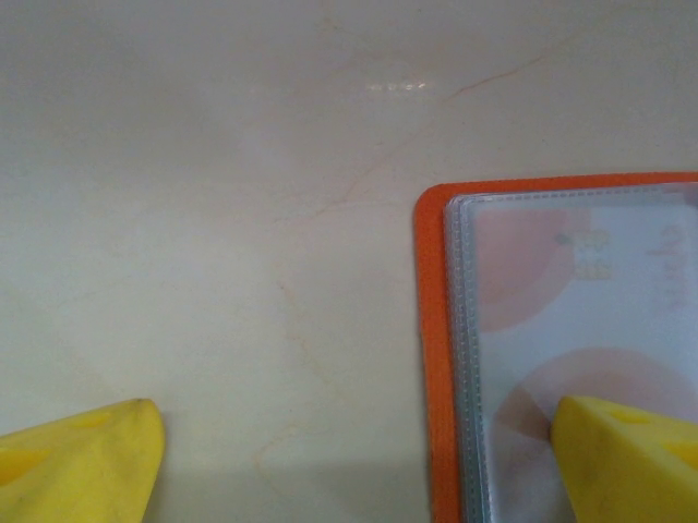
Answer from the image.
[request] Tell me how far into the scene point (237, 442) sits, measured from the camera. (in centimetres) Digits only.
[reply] 9.7
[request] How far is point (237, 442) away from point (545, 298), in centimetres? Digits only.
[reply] 8.1
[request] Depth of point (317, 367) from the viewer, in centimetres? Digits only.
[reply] 10.0
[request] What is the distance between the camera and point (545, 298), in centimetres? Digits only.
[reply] 10.4
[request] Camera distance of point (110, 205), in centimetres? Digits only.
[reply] 10.0
